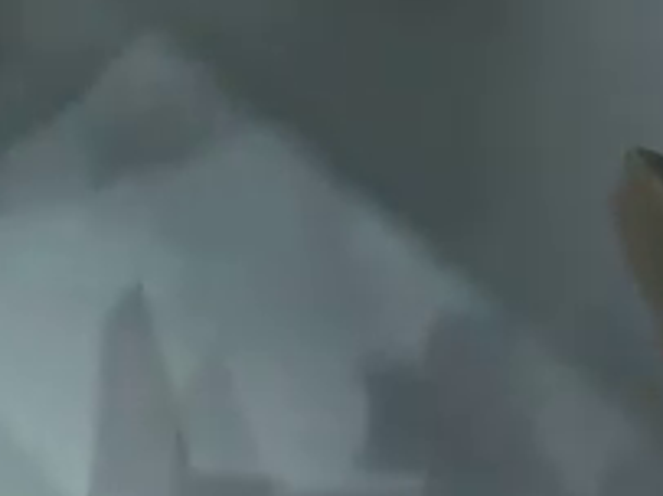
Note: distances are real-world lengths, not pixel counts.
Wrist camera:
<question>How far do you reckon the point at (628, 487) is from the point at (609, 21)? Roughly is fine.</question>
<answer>5 in</answer>
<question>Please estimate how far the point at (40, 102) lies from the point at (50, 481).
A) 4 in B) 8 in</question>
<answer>A</answer>
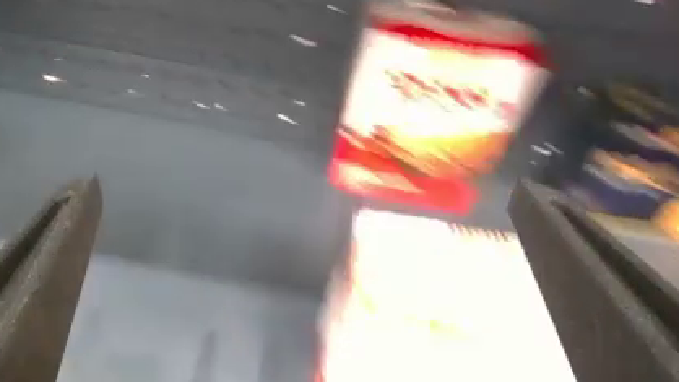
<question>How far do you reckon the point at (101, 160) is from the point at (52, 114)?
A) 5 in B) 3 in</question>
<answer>B</answer>
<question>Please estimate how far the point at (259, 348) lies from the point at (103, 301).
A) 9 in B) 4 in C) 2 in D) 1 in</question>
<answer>B</answer>
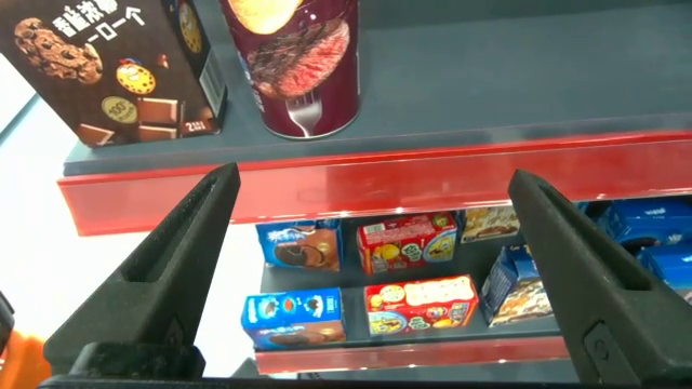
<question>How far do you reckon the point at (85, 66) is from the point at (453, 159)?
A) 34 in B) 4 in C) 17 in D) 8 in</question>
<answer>D</answer>
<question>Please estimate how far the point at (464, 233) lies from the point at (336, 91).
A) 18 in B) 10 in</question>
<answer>A</answer>
